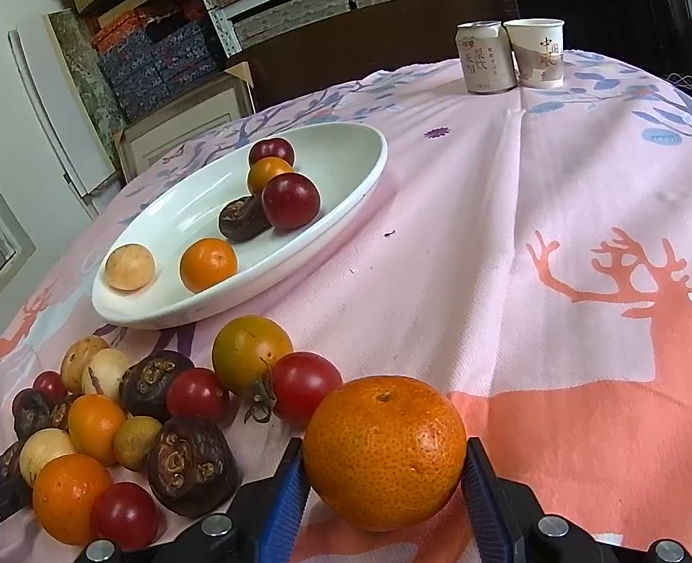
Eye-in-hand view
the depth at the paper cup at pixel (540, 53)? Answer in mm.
It's roughly 379 millimetres from the lens.
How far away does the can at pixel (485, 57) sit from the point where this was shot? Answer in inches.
The can at pixel (485, 57) sits about 16.0 inches away.
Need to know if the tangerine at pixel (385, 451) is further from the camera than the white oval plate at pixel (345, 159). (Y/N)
N
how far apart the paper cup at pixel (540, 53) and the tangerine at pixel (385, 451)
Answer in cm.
It's about 47.0 centimetres.
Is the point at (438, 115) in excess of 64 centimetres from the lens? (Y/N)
N
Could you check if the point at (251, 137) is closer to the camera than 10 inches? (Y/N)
N
